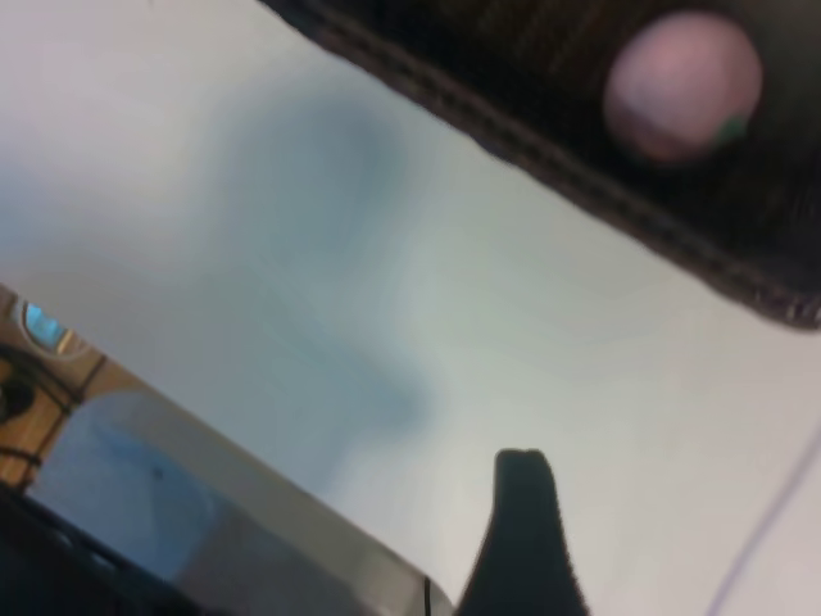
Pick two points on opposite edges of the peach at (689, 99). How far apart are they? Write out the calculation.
Physical size ≈ 6.0 cm
Edges: (642, 29), (719, 144)
Size in the image = √((719 − 642)² + (144 − 29)²) = 138 px
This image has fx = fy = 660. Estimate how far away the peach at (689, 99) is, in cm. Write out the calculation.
Distance from the camera = focal length × physical size / size in the image = 660 × 6.0 / 138 = 28.7 cm
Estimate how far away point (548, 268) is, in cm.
36.8
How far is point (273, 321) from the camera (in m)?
0.401
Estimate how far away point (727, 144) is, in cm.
29.9
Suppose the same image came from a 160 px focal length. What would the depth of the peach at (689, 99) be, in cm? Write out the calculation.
Distance from the camera = focal length × physical size / size in the image = 160 × 6.0 / 138 = 7.0 cm
